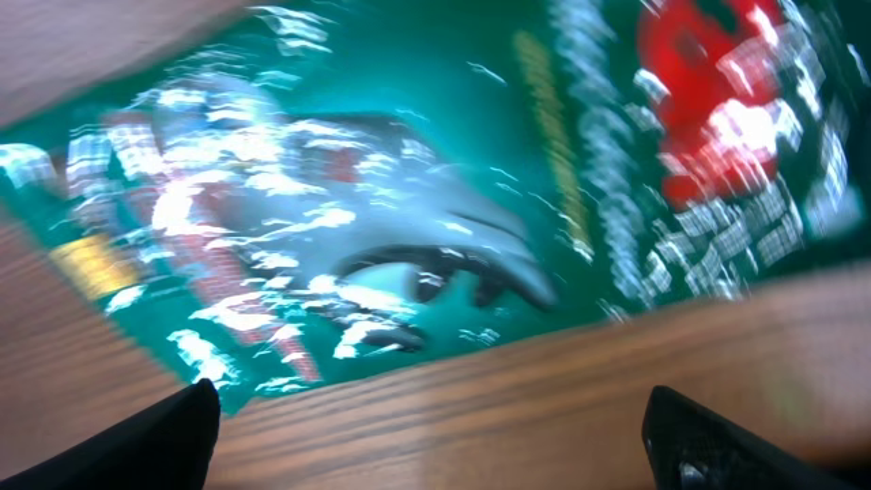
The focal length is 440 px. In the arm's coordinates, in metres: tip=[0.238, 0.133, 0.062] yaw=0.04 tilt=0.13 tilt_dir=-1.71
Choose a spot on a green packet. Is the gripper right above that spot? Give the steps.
Green packet: at (406, 183)
Spot straight below the gripper: (436, 251)
Offset right in the picture ≈ -0.009 m
Offset up in the picture ≈ 0.024 m
Picture right, in the arm's axes = (cos(yaw), sin(yaw)) = (cos(0.04), sin(0.04)) = (0.999, 0.040)
Picture up, in the arm's axes = (-sin(yaw), cos(yaw)) = (-0.040, 0.999)
Move = offset right * picture right + offset up * picture up = -0.009 * (0.999, 0.040) + 0.024 * (-0.040, 0.999) = (-0.010, 0.024) m
New position = tip + move = (0.238, 0.133) + (-0.010, 0.024) = (0.228, 0.157) m
Length of the move = sqrt((-0.010)^2 + 0.024^2) = 0.026 m
Lined up (within 0.02 m)? 0.026 >= 0.02, so no
